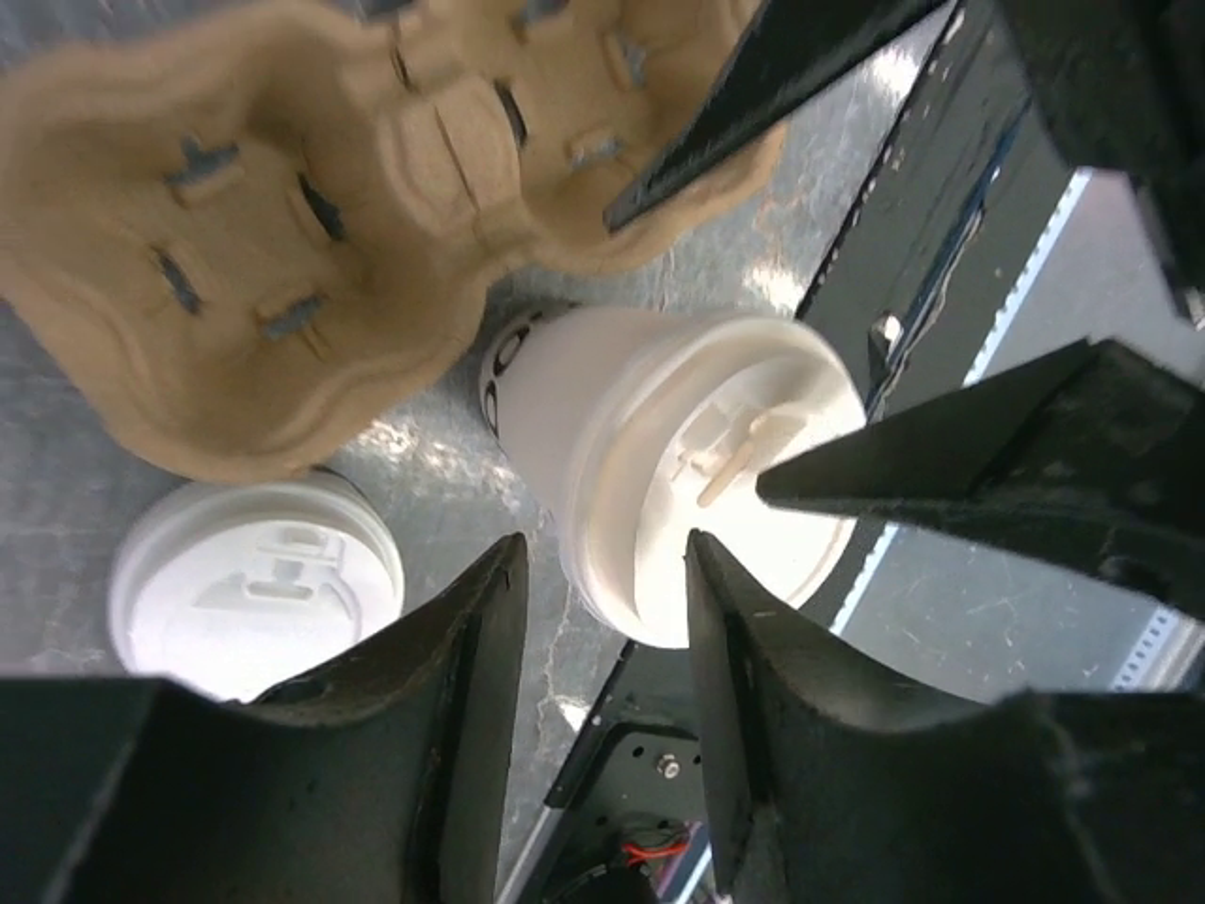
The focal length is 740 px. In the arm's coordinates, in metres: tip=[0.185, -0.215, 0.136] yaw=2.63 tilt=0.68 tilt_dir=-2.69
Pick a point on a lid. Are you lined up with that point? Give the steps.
Lid: at (245, 584)
Where the gripper would land if lowered vertically: (570, 512)
Offset right in the image ≈ -0.075 m
Offset up in the image ≈ -0.047 m
Image right, in the arm's axes = (cos(yaw), sin(yaw)) = (cos(2.63), sin(2.63)) = (-0.872, 0.490)
Image up, in the arm's axes = (-sin(yaw), cos(yaw)) = (-0.490, -0.872)
Move = offset right * image right + offset up * image up = -0.075 * (-0.872, 0.490) + (-0.047) * (-0.490, -0.872) = (0.088, 0.004) m
Goal = tip + move = (0.185, -0.215) + (0.088, 0.004) = (0.273, -0.211) m
Length of the move = sqrt(0.088^2 + 0.004^2) = 0.088 m
Lined up (within 0.02 m)? 0.088 >= 0.02, so no
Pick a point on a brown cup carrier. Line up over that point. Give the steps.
Brown cup carrier: at (266, 206)
Where the gripper would land if lowered vertically: (570, 512)
Offset right in the image ≈ -0.052 m
Offset up in the image ≈ 0.065 m
Image right, in the arm's axes = (cos(yaw), sin(yaw)) = (cos(2.63), sin(2.63)) = (-0.872, 0.490)
Image up, in the arm's axes = (-sin(yaw), cos(yaw)) = (-0.490, -0.872)
Move = offset right * image right + offset up * image up = -0.052 * (-0.872, 0.490) + 0.065 * (-0.490, -0.872) = (0.013, -0.082) m
Goal = tip + move = (0.185, -0.215) + (0.013, -0.082) = (0.198, -0.297) m
Length of the move = sqrt(0.013^2 + (-0.082)^2) = 0.083 m
Lined up to begin with (within 0.02 m)? 0.083 >= 0.02, so no
